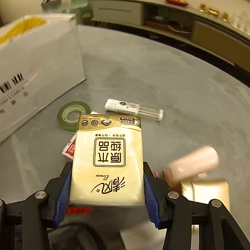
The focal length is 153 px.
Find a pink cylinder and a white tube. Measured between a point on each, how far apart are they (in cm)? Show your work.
Pink cylinder: at (193, 162), depth ≈ 12.8 cm
White tube: at (132, 109), depth ≈ 20.5 cm
Offset across the image ≈ 7.5 cm
Depth offset = 20.5 - 12.8 = 7.7 cm
Total distance = √(offset across the image² + depth offset²) = √(7.5² + 7.7²) = 10.7 cm
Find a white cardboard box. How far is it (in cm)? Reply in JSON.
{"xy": [3, 86], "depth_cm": 15.5}
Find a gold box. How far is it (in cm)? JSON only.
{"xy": [205, 189], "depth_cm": 10.1}
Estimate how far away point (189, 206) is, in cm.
6.2
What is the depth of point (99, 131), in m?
0.115
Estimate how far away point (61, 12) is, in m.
1.785
